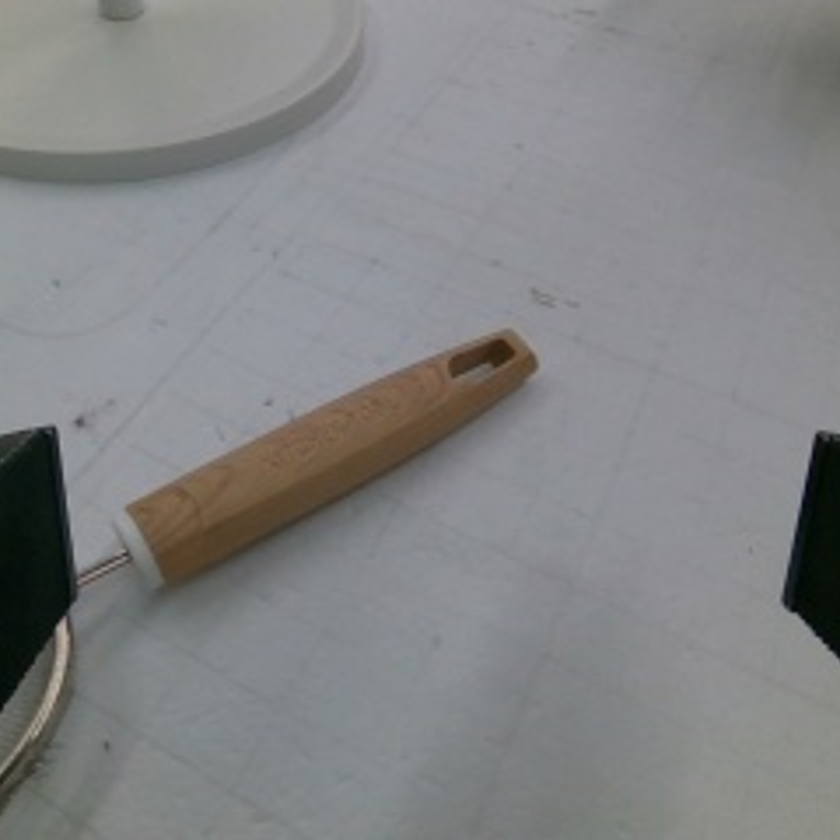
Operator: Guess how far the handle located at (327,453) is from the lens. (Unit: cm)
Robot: 18.6 cm, roughly.
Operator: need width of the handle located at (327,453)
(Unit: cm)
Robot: Maybe 2.2 cm.
